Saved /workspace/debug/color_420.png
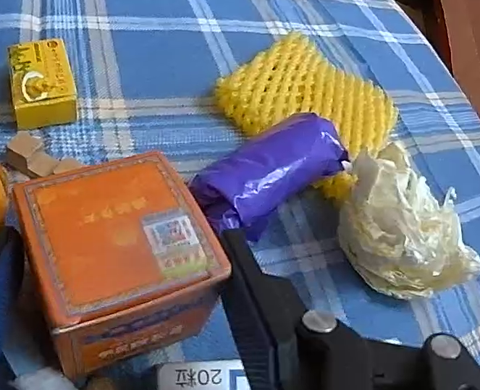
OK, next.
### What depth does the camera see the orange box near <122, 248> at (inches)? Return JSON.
{"estimate_in": 4.0}

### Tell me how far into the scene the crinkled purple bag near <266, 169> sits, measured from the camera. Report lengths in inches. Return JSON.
{"estimate_in": 6.5}

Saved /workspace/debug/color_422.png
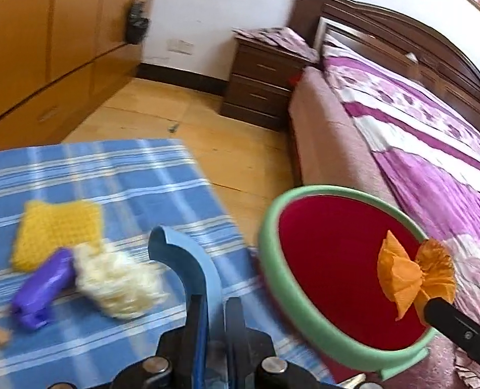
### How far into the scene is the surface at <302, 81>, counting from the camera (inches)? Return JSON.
{"estimate_in": 65.6}

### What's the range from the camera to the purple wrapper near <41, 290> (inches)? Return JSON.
{"estimate_in": 7.2}

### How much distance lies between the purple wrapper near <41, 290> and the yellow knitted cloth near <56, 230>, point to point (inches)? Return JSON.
{"estimate_in": 2.9}

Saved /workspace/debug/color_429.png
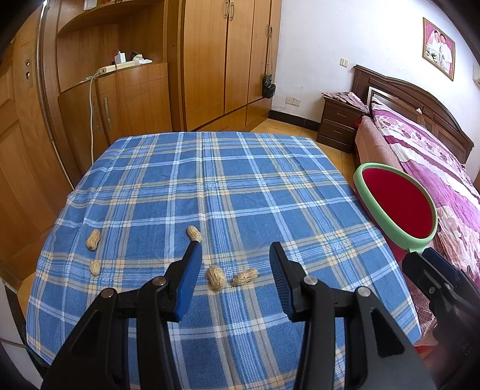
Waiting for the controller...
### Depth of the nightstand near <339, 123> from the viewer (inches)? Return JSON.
{"estimate_in": 61.2}

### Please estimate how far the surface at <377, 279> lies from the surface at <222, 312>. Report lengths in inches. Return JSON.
{"estimate_in": 8.2}

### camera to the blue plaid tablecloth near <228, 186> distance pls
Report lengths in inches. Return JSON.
{"estimate_in": 12.0}

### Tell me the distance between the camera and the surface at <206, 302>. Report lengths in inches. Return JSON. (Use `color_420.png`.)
{"estimate_in": 4.5}

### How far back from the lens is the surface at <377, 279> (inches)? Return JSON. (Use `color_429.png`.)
{"estimate_in": 7.1}

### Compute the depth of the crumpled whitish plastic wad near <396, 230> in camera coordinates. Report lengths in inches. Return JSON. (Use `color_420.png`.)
{"estimate_in": 6.0}

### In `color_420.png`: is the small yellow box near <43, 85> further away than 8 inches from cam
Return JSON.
{"estimate": false}

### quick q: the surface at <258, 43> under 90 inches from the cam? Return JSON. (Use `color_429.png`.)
{"estimate": true}

